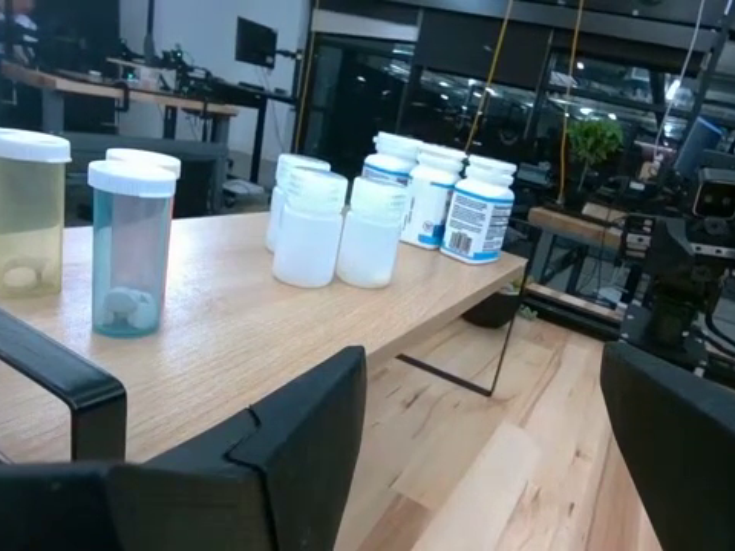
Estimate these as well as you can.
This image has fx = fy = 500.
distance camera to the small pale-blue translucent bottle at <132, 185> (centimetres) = 16
